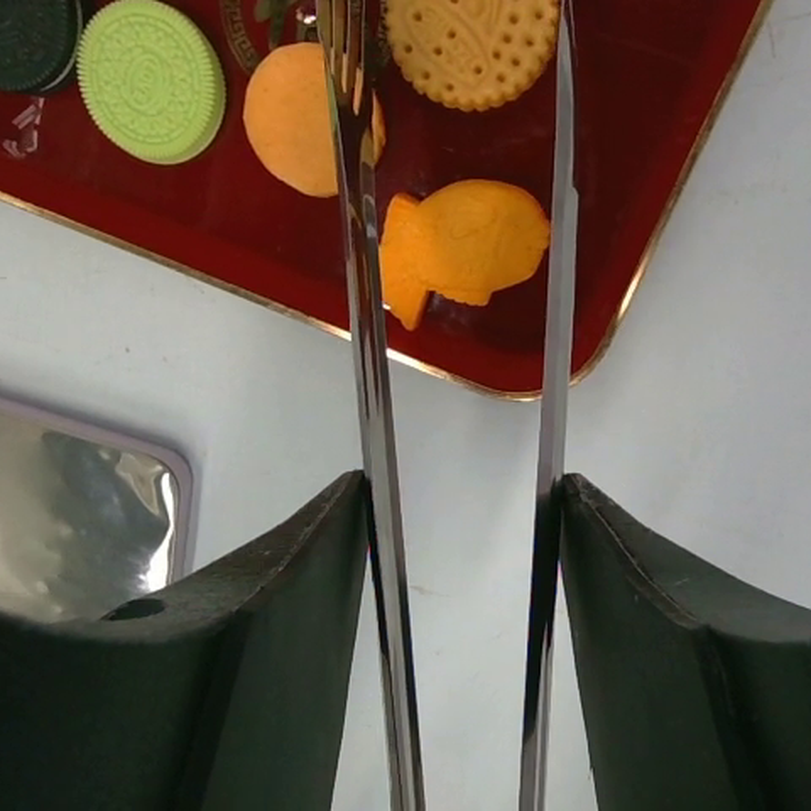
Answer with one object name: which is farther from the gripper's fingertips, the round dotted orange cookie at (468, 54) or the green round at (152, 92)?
green round
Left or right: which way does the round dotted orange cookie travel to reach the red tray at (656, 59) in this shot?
right
